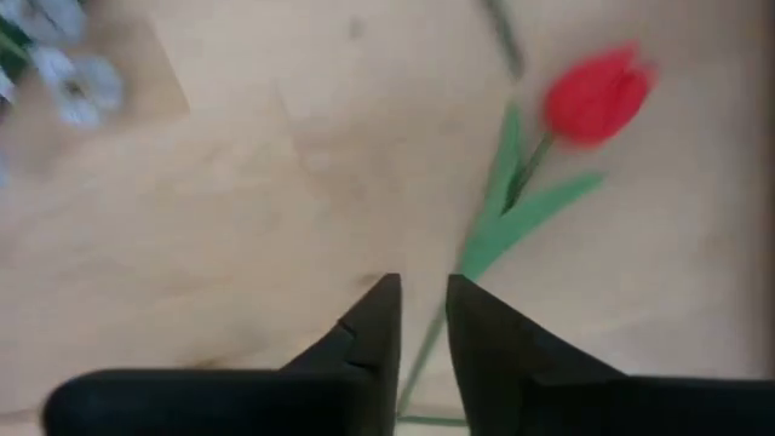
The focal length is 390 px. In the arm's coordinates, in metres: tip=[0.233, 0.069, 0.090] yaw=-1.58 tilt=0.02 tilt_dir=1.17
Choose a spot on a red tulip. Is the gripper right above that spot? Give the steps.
Red tulip: pixel (591, 93)
Spot straight below the gripper: (413, 187)
Offset right in the image ≈ 0.087 m
Offset up in the image ≈ 0.049 m
Image right, in the arm's axes = (cos(yaw), sin(yaw)) = (cos(-1.58), sin(-1.58)) = (-0.009, -1.000)
Image up, in the arm's axes = (-sin(yaw), cos(yaw)) = (1.000, -0.009)
Move = offset right × image right + offset up × image up = 0.087 × (-0.009, -1.000) + 0.049 × (1.000, -0.009) = (0.048, -0.087) m
Target = tip + move = (0.233, 0.069) + (0.048, -0.087) = (0.281, -0.018) m
Distance to move = √(0.048² + (-0.087)²) = 0.099 m
Lined up (within 0.02 m)? 0.099 ≥ 0.02, so no
